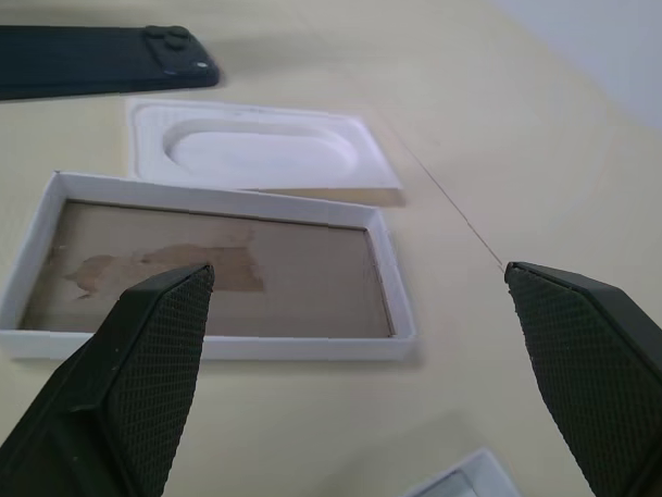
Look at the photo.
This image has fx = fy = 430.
Operator: Guess how far point (411, 433) is from the lens.
Robot: 7.5 inches
Operator: Say whether point (172, 23) is located less than 10 inches from the camera that shot this.
Robot: No
Operator: nearer the camera? point (225, 140) or point (341, 377)
Robot: Point (341, 377)
Operator: Camera distance of point (159, 262)?
Robot: 8.4 inches
Operator: is point (359, 85) behind point (304, 371) depth-wise
Robot: Yes
Operator: Point (411, 433) to point (304, 371), how far?
Robot: 2.1 inches
